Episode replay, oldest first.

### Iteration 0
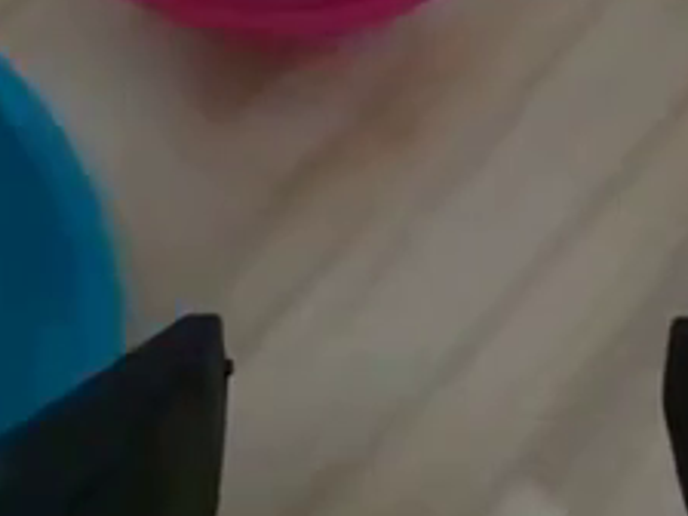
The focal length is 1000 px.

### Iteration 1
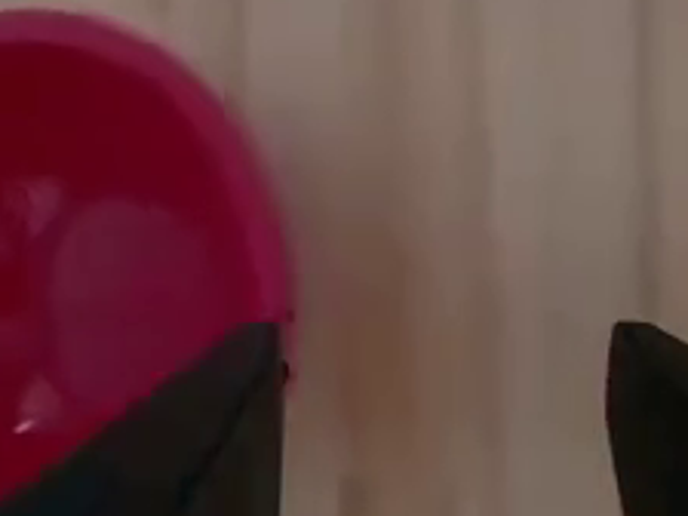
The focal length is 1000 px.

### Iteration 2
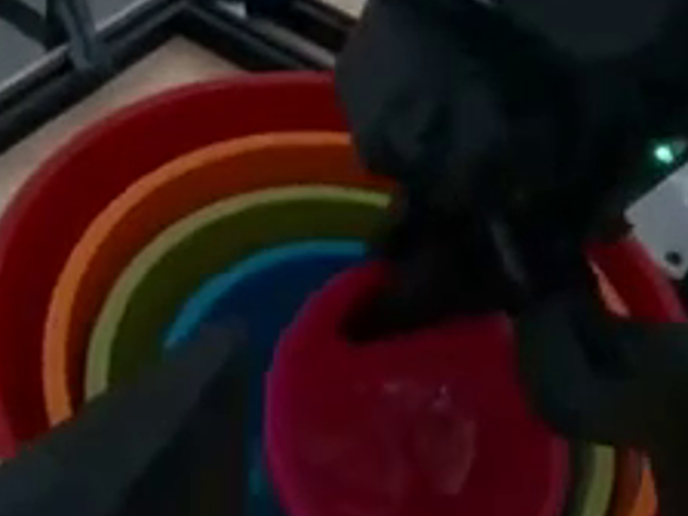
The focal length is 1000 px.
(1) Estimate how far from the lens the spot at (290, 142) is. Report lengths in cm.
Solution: ~40.6 centimetres
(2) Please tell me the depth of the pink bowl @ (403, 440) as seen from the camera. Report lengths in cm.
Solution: ~35.3 centimetres
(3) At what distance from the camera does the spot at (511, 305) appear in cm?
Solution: ~28.1 centimetres
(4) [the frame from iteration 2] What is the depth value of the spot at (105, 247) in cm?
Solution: ~36.1 centimetres
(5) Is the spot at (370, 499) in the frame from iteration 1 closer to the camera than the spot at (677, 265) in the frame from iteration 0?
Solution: yes
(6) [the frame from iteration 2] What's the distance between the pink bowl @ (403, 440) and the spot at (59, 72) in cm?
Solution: ~30.4 centimetres
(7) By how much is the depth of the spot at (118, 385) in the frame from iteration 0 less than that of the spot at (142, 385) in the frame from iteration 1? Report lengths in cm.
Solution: 14.6 centimetres
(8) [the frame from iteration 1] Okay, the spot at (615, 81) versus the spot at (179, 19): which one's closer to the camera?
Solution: the spot at (615, 81)
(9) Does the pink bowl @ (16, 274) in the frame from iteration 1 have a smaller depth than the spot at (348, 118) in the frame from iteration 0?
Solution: yes
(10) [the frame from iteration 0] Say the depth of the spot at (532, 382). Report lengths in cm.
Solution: ~25.9 centimetres
